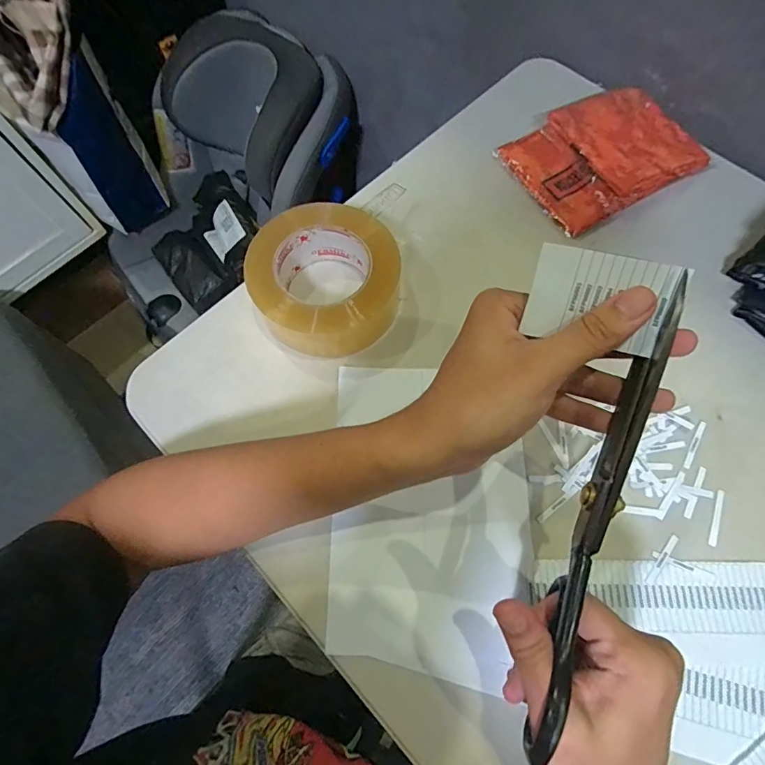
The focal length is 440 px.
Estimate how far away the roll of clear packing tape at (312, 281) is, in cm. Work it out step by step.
Edge pixels: (243, 274), (401, 274)
Real span ~ 13.6 cm
Apparent span = 401 - 243 = 158 px
Distance from the camera = focal length * real span / apparent span = 440 * 13.6 / 158 = 37.9 cm
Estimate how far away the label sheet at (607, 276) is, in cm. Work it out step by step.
Edge pixels: (530, 288), (667, 313)
Real span ~ 6.7 cm
Apparent span = sqrt((667 - 530)**2 + (313 - 288)**2) = 139 px
Distance from the camera = focal length * real span / apparent span = 440 * 6.7 / 139 = 21.2 cm
